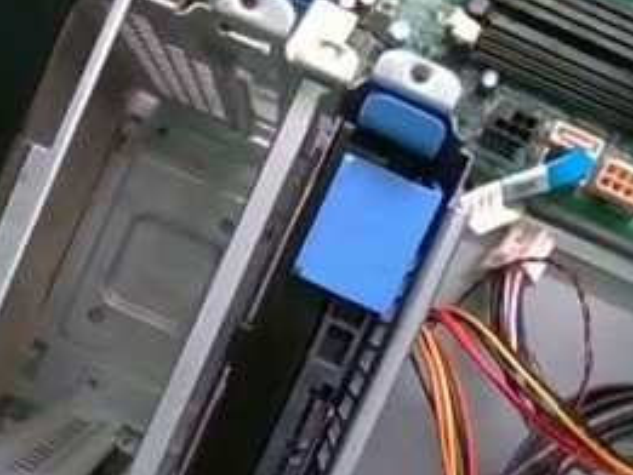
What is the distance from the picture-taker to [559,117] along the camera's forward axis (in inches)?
13.09

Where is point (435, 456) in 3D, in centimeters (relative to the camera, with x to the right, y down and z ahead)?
(4.2, 7.9, 34.1)

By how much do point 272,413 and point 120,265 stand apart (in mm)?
162

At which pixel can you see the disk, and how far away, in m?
[282,444], 0.192 m

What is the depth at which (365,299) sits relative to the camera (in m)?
0.190

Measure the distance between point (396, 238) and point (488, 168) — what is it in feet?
0.499

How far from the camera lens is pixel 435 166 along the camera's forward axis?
7.82 inches

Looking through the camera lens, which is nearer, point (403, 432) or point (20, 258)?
point (20, 258)

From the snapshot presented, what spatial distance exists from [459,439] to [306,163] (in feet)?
0.395

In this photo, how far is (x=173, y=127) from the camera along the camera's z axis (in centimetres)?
34.3

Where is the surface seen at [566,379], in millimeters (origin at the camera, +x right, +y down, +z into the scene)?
(88, 50, 342)

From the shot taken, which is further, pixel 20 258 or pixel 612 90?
pixel 612 90

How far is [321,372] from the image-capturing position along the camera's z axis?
19.3 cm

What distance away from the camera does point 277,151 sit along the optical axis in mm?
194

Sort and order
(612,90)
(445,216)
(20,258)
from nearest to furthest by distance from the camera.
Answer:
(20,258) → (445,216) → (612,90)

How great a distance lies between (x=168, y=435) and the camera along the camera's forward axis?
0.624 ft

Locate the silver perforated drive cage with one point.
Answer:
(78, 323)

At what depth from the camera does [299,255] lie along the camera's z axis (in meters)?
0.191

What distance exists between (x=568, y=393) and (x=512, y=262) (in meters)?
0.056
